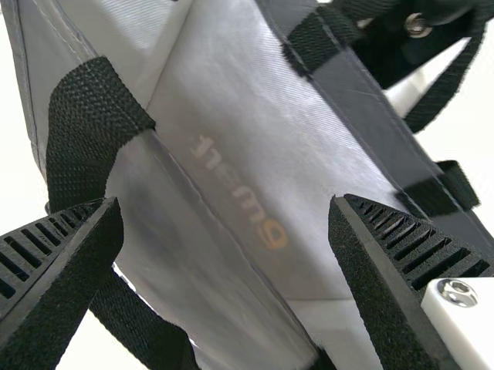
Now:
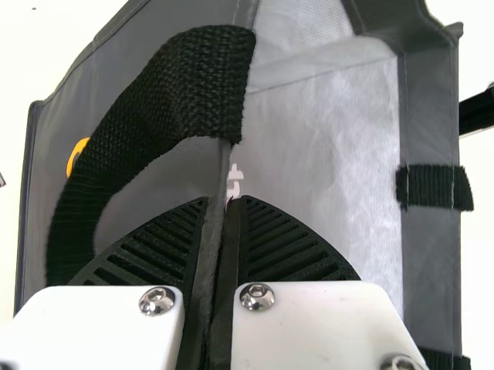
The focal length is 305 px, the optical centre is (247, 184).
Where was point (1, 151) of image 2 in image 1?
out of view
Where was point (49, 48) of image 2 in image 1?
out of view
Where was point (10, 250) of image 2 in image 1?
out of view
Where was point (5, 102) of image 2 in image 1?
out of view
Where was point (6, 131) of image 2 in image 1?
out of view
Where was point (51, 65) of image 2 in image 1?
out of view
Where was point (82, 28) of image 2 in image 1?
out of view
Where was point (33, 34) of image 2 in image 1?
out of view
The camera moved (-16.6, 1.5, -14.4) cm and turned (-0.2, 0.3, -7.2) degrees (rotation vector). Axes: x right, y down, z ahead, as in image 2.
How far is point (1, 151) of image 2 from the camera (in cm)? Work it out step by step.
Match in image 1: out of view, so can't triangulate
Depth ≈ 40.3 cm
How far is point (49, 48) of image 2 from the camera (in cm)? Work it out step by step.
Match in image 1: out of view, so can't triangulate
Depth ≈ 47.4 cm
